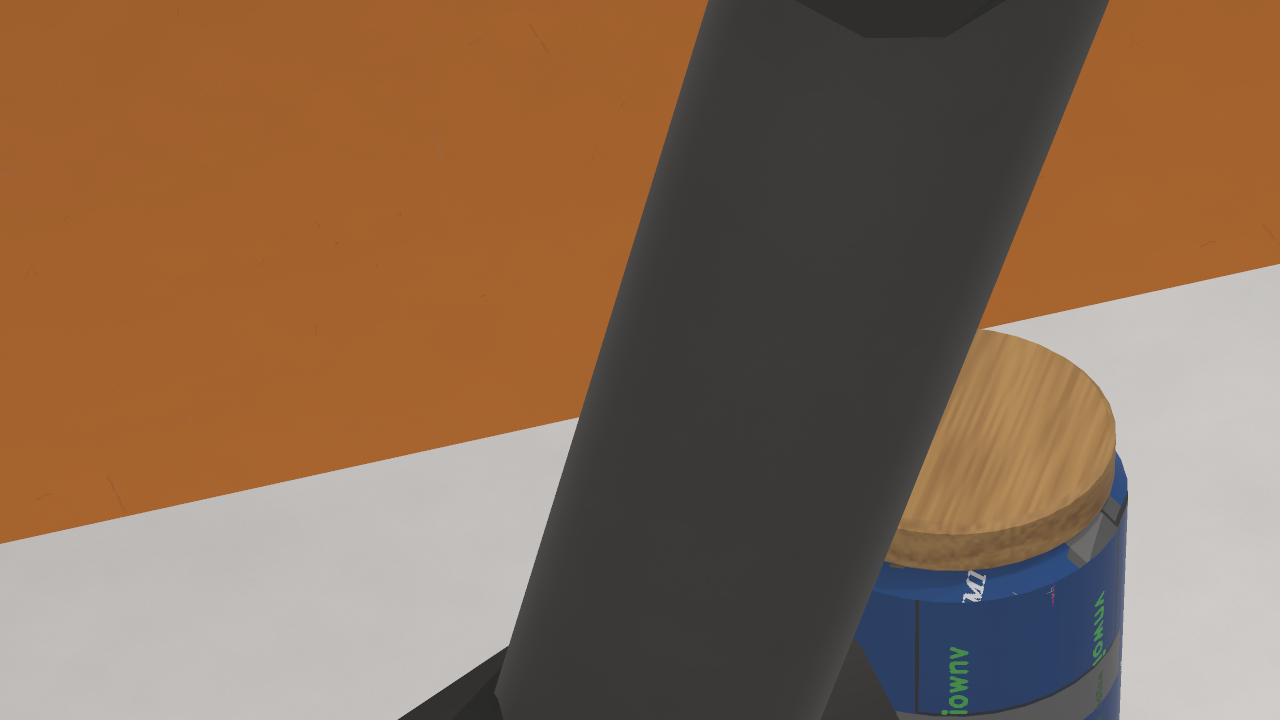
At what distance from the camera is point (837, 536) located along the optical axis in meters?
0.928

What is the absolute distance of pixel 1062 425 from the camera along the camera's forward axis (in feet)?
3.902

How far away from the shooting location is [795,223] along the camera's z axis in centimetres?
85.8

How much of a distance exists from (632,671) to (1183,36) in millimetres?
1737

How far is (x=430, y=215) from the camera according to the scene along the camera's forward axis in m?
2.554

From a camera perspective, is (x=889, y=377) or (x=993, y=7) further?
(x=889, y=377)

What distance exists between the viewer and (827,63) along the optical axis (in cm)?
82.8

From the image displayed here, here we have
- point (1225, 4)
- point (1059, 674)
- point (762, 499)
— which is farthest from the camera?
point (1225, 4)

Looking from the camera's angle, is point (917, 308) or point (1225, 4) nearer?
point (917, 308)

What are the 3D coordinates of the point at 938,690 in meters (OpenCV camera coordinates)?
(0.071, 0.079, 1.188)

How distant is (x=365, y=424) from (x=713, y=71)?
157.3 cm

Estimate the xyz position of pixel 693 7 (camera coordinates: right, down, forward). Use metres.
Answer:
(0.029, -0.190, 2.695)

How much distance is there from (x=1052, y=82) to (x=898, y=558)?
1.132ft

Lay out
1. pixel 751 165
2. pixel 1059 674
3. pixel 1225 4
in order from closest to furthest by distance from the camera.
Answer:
1. pixel 751 165
2. pixel 1059 674
3. pixel 1225 4

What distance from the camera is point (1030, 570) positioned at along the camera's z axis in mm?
1174

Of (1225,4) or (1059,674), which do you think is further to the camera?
(1225,4)

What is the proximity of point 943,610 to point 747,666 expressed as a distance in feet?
0.732

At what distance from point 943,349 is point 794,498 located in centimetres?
4.3

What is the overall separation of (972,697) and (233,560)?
0.273 metres

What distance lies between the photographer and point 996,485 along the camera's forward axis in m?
1.173

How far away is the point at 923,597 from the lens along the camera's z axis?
3.843 ft

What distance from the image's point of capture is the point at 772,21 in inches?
32.79

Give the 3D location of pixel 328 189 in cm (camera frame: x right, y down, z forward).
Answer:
(-16.1, -8.8, 257.4)
